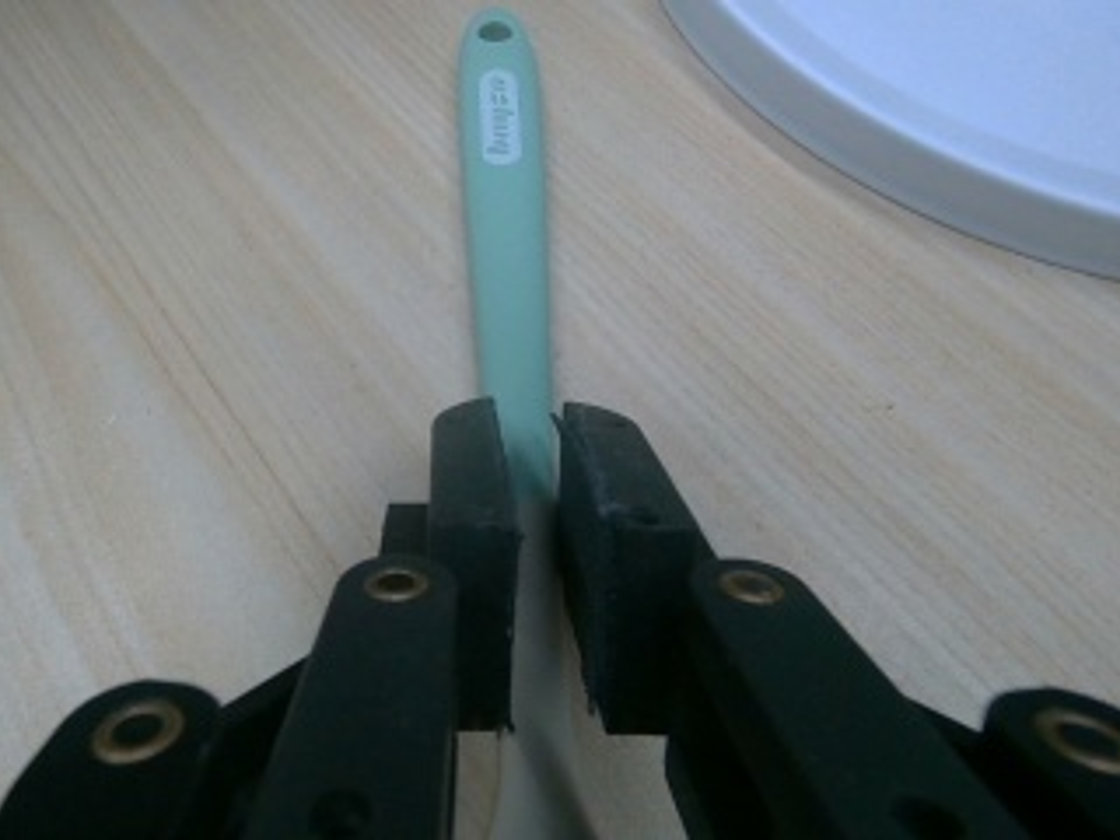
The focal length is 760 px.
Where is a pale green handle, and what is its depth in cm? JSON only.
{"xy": [502, 78], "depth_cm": 14.4}
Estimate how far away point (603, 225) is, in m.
0.137
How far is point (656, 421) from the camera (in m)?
0.120
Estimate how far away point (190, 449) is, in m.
0.120
